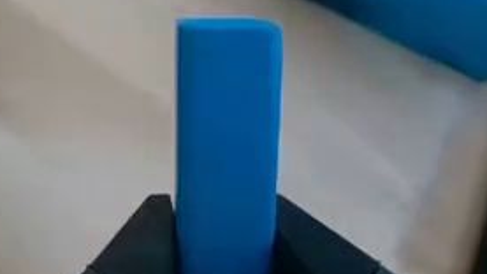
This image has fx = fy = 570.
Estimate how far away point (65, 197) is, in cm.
22.8
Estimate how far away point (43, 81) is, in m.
0.23
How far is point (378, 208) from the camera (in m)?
0.29
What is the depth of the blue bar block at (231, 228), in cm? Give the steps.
True span ≈ 1.5 cm
Endpoints: (176, 228), (274, 229)
Span in the image = √((274 - 176)² + (229 - 228)²) = 98 px
Distance = focal length × true span / span in the image = 570 × 1.5 / 98 = 8.7 cm
